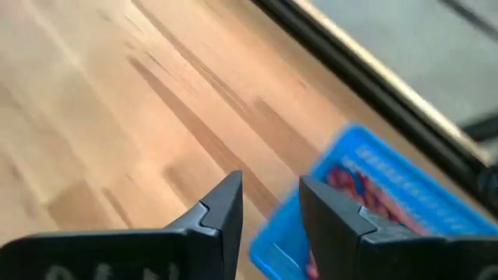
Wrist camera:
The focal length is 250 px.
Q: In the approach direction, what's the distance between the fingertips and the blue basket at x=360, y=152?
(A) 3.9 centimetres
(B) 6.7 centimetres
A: (B) 6.7 centimetres
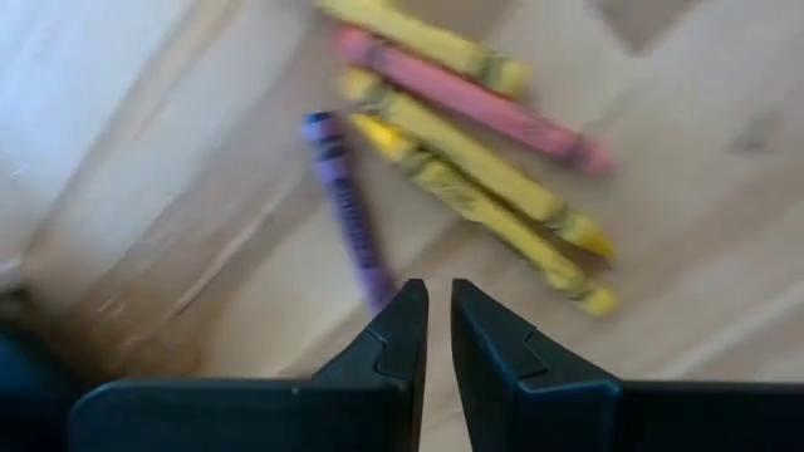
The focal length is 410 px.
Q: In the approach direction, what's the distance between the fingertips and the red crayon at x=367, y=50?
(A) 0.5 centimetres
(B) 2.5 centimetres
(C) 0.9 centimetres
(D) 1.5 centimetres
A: (B) 2.5 centimetres
